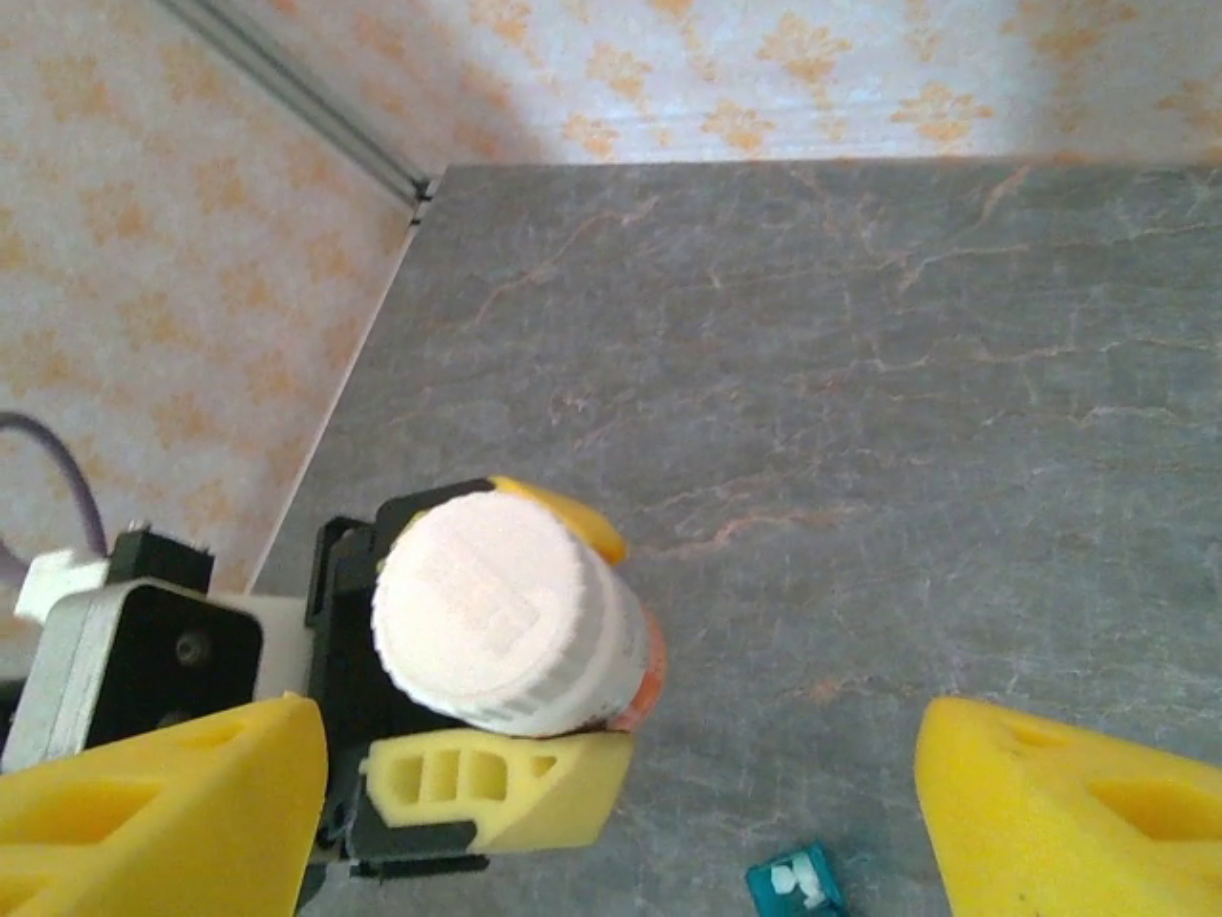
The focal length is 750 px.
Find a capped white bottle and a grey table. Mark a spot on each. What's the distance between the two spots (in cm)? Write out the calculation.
Capped white bottle: at (506, 618), depth ~ 13.2 cm
Grey table: at (919, 381), depth ~ 44.9 cm
Gap across the image ~ 21.3 cm
Depth gap = 44.9 - 13.2 = 31.7 cm
Total distance = sqrt(gap across the image**2 + depth gap**2) = sqrt(21.3**2 + 31.7**2) = 38.2 cm
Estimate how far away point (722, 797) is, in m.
0.427
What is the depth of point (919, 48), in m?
0.419
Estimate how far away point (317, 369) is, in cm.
80.5
